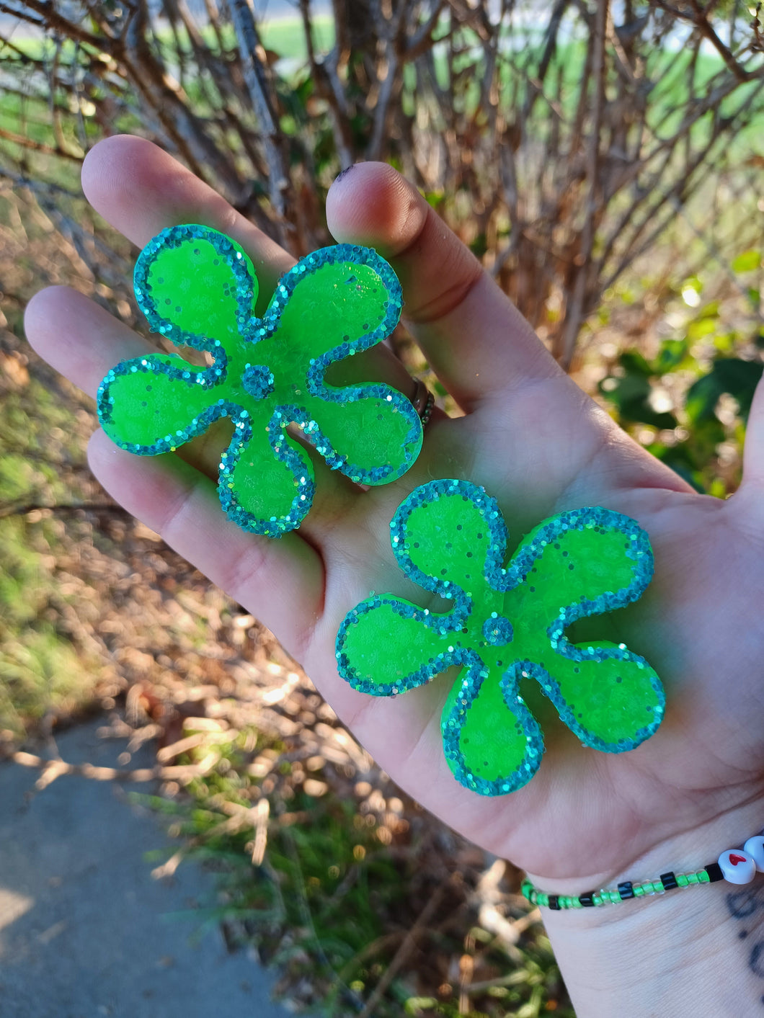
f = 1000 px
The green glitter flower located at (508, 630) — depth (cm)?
I'd say 19.5 centimetres.
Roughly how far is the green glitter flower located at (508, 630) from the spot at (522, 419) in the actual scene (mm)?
Straight line: 46 millimetres.
